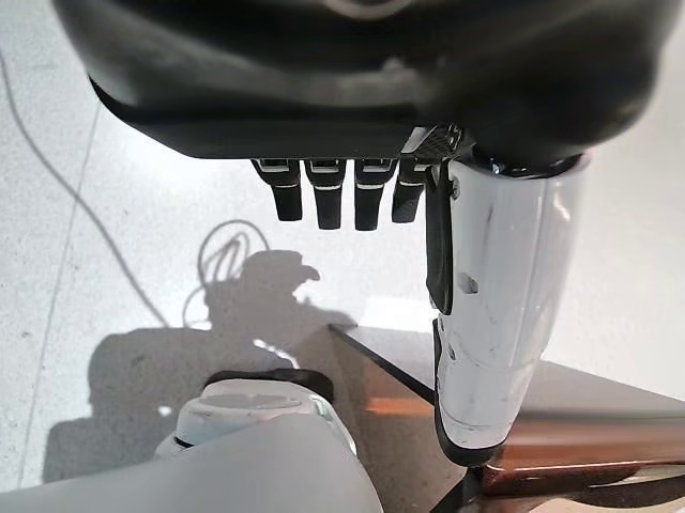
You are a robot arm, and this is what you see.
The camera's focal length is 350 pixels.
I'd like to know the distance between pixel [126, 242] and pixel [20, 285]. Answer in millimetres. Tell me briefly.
roughly 131 mm

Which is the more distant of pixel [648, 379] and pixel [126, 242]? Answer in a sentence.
Pixel [648, 379] lies farther out.

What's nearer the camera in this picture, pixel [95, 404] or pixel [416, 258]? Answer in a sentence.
The nearer one is pixel [95, 404].

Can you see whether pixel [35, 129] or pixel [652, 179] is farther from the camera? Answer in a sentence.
Pixel [652, 179] is deeper.

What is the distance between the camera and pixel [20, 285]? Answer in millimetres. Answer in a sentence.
Pixel [20, 285] sits about 446 mm away.

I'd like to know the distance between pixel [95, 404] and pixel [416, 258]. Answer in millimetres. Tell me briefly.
roughly 519 mm

